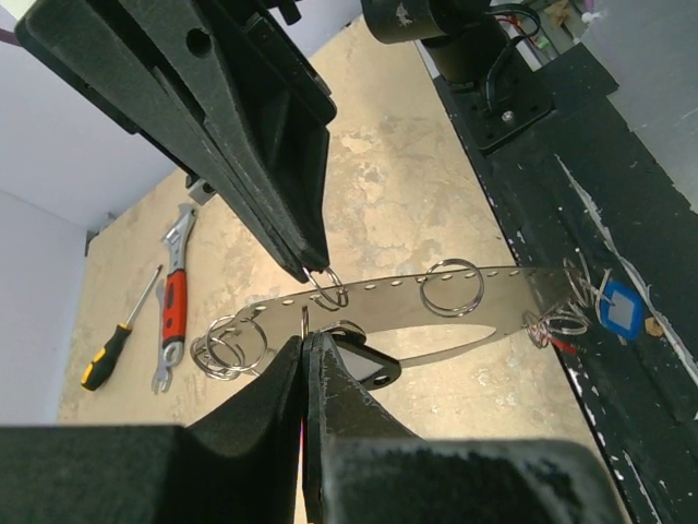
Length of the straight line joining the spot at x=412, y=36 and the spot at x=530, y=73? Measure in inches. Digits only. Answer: 4.5
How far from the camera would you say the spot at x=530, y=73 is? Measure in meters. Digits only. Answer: 0.412
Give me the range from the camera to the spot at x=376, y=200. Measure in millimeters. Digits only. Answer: 476
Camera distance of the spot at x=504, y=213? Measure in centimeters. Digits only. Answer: 38.2
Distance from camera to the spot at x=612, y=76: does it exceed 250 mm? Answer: Yep
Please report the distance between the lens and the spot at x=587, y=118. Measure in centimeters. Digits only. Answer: 36.7
